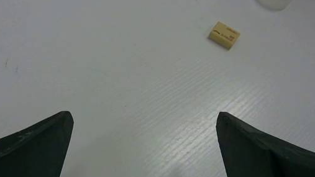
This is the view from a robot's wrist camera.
### How far away from the viewer does the tan eraser near (224, 35) sit?
11.7 inches

### Quick check: width of the tan eraser near (224, 35)?
1.3 inches

